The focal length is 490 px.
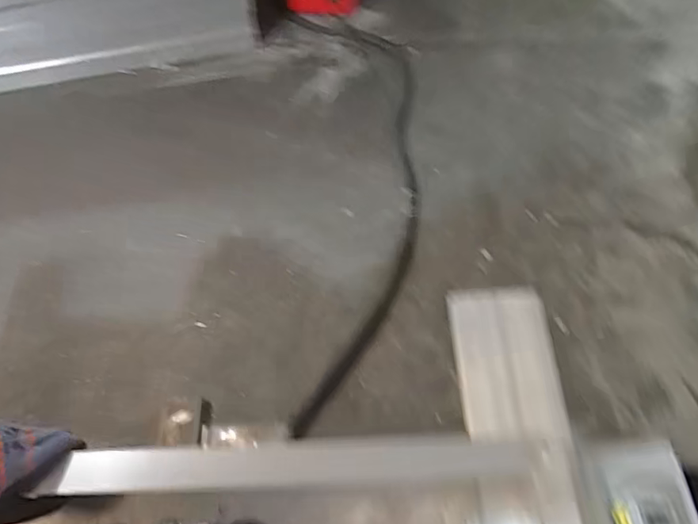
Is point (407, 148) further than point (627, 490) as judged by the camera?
Yes

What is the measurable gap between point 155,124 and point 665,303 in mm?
1603

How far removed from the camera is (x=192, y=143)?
1.616 metres

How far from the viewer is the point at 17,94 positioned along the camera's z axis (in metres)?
1.527

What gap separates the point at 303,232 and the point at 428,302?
0.406 meters

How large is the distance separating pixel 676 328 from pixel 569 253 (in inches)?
12.29

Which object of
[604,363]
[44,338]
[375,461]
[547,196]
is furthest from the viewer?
[547,196]

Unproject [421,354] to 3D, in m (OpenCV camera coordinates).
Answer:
(0.182, 0.233, 1.246)

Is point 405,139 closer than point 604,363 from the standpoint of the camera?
No

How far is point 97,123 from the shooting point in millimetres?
1557

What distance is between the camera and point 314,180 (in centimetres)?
160.2

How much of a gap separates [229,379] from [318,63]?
102.9 cm

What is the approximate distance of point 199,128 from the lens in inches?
62.99

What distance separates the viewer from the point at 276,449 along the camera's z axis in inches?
21.04

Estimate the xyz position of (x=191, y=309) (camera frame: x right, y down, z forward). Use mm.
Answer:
(-428, 127, 1298)

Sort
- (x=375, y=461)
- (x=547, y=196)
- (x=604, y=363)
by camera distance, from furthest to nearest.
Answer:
(x=547, y=196)
(x=604, y=363)
(x=375, y=461)

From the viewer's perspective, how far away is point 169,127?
158.4 centimetres

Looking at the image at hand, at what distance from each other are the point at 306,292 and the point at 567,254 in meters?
0.737

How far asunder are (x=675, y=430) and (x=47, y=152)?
6.302 ft

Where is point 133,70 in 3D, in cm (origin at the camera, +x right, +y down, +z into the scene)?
(-69.8, -61.8, 151.9)

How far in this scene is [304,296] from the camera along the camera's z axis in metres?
1.339

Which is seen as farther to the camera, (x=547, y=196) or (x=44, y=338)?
(x=547, y=196)

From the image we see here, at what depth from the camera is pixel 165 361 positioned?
4.017ft
